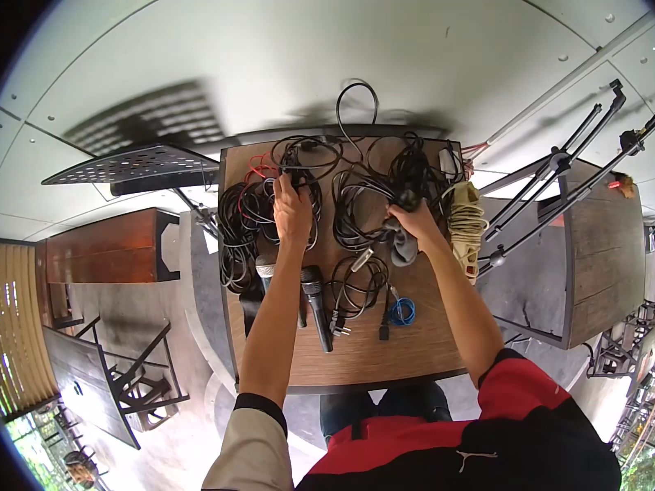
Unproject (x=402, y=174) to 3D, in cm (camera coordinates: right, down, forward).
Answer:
(16.4, -16.1, 52.9)

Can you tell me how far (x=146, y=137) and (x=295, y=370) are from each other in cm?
71.3

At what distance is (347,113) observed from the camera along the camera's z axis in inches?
20.15

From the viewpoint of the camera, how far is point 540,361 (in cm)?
116.2

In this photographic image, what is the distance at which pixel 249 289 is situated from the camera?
53.6 centimetres

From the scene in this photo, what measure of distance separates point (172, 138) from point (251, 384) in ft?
2.060

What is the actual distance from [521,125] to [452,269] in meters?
0.508

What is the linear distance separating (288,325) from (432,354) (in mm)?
386

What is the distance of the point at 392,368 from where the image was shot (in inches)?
20.97

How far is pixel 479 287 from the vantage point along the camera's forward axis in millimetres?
1255

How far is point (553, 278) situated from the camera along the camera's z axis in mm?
1206

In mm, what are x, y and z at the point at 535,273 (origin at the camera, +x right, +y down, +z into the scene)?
(1339, 167, 1213)

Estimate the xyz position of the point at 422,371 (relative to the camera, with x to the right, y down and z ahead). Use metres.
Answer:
(0.231, 0.312, 0.534)

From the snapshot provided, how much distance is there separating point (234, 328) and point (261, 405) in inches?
12.85

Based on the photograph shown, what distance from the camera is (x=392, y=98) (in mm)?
491

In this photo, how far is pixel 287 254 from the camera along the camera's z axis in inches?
16.16

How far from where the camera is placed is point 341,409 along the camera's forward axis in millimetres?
568

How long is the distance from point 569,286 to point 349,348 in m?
0.755
